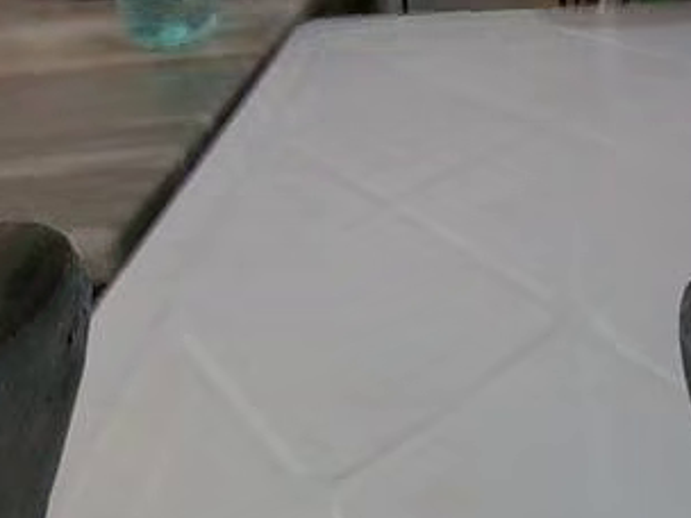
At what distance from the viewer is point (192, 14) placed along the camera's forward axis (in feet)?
1.96

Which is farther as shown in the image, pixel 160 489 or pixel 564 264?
pixel 564 264

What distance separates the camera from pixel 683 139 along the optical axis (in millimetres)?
412

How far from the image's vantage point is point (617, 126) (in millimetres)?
432

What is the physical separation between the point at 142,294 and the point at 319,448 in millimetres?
114

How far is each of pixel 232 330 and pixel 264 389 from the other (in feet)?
0.12

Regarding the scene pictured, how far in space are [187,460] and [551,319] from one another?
122mm

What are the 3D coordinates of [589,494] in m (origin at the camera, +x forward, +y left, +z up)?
(0.228, -0.060, -0.057)

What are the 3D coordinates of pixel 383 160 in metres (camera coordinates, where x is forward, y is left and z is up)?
(0.424, -0.017, 0.046)

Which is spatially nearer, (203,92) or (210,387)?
(210,387)

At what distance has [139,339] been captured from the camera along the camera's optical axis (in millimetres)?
308

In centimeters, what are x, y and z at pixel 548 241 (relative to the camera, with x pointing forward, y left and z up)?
(34.2, -7.5, 0.7)

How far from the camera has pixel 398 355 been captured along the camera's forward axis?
287 millimetres

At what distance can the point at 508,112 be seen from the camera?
0.46 m

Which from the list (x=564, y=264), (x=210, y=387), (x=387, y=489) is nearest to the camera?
(x=387, y=489)

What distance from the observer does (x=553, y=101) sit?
0.47 metres

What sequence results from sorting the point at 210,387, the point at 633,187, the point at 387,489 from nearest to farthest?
the point at 387,489 < the point at 210,387 < the point at 633,187

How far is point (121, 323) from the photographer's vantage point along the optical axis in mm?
320

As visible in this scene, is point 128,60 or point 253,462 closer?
point 253,462

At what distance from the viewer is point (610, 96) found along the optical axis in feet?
1.52

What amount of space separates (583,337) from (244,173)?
7.62 inches

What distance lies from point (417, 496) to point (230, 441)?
57mm

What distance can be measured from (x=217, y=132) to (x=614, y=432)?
29.8 centimetres
